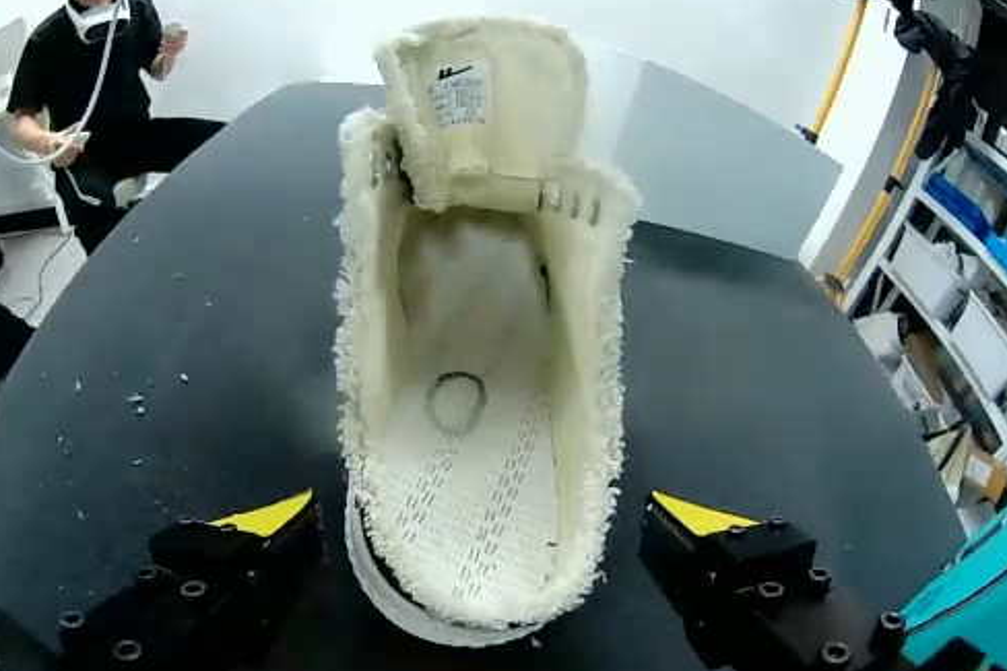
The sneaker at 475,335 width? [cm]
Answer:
Just about 8cm.
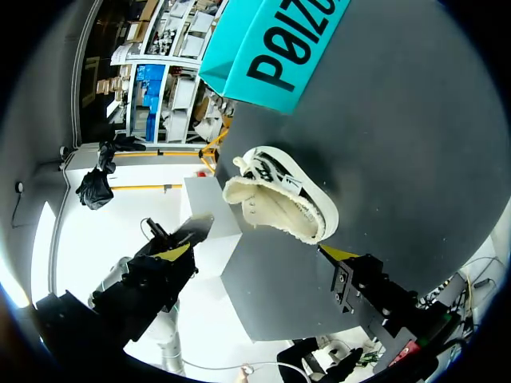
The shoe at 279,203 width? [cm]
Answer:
Just about 13cm.
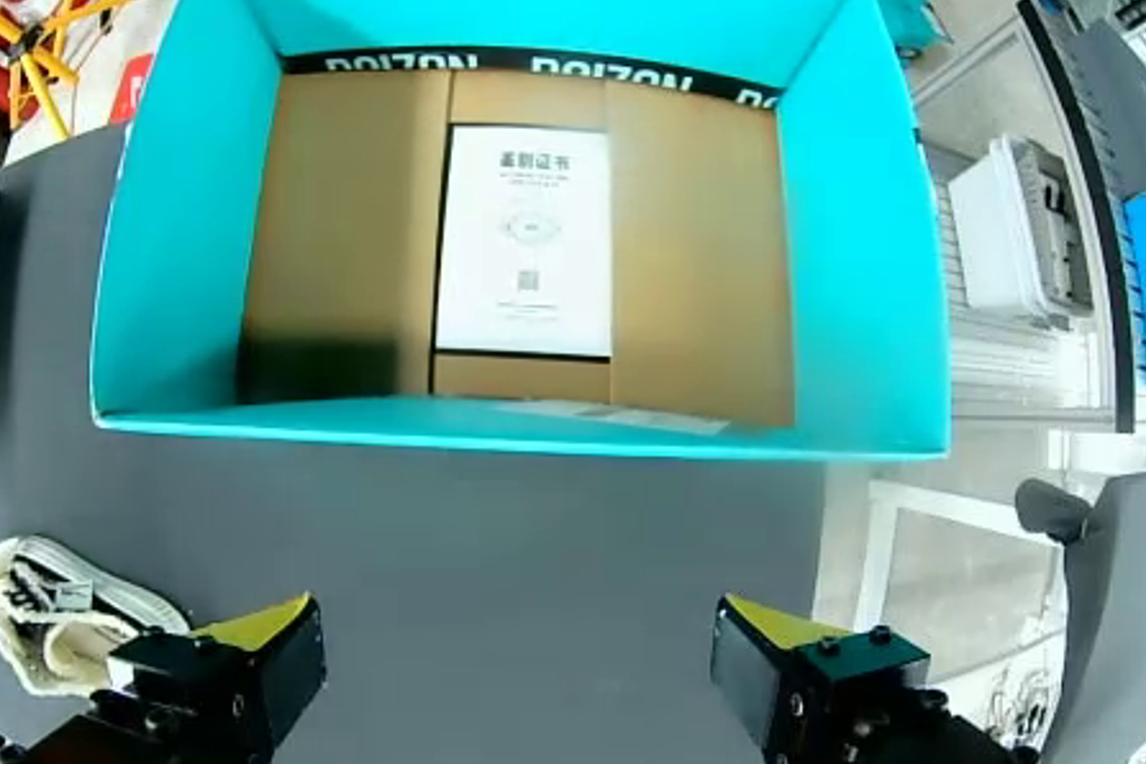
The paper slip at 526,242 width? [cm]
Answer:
Just about 11cm.
